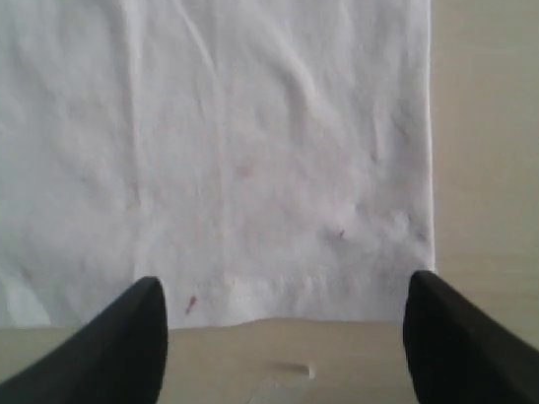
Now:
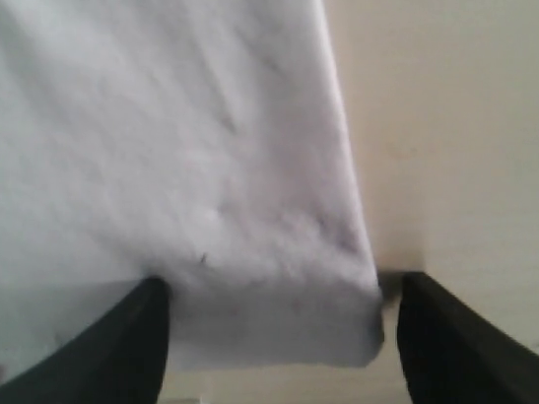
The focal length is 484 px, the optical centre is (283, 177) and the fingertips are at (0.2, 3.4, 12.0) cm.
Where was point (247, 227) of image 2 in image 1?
[370, 217]
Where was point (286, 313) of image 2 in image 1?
[378, 280]
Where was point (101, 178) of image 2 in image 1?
[305, 178]
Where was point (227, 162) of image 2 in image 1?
[368, 179]
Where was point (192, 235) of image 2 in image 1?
[339, 218]
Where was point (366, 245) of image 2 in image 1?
[432, 238]
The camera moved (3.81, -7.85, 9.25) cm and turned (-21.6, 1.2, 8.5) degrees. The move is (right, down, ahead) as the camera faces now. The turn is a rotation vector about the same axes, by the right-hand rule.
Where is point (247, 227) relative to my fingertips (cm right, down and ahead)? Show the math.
In image 1: (370, 217)
Lens distortion: small
Corrected for the turn = (370, 217) rotated by (21.6, -1.2, -8.5) degrees = (354, 18)
Parallax in y = 18 - 227 = -209 px
Pixels from centre = 18 - 177 = -159 px
Depth = (focal length * move down - pixels from centre * move ahead) / parallax = (484 * (-7.85) - (-159) * 9.25) / (-209) = (-3799.4 - (-1470.75)) / (-209) = -2328.65 / (-209) = 11.1 cm
Right of the camera = (x - centre x) * depth / focal length = (247 - 283) * 11.1 / 484 = -0.8 cm
Down from the camera = (y - centre y) * depth / focal length = (227 - 177) * 11.1 / 484 = 1.1 cm
Offset = (right, down, depth) - fingertips = (-0.8, 1.1, 11.1) - (0.2, 3.4, 12.0) = (-1.0, -2.3, -0.9) cm
Would the fingertips close on that exact spot? no
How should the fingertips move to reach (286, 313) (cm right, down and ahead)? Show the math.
In image 1: (378, 280)
Lens distortion: small
Corrected for the turn = (378, 280) rotated by (21.6, -1.2, -8.5) degrees = (368, 81)
Parallax in y = 81 - 313 = -232 px
Pixels from centre = 81 - 177 = -96 px
Depth = (focal length * move down - pixels from centre * move ahead) / parallax = (484 * (-7.85) - (-96) * 9.25) / (-232) = (-3799.4 - (-888)) / (-232) = -2911.4 / (-232) = 12.5 cm
Right of the camera = (x - centre x) * depth / focal length = (286 - 283) * 12.5 / 484 = 0.1 cm
Down from the camera = (y - centre y) * depth / focal length = (313 - 177) * 12.5 / 484 = 3.5 cm
Offset = (right, down, depth) - fingertips = (0.1, 3.5, 12.5) - (0.2, 3.4, 12.0) = (-0.1, 0.1, 0.5) cm
Would the fingertips close on that exact spot? yes
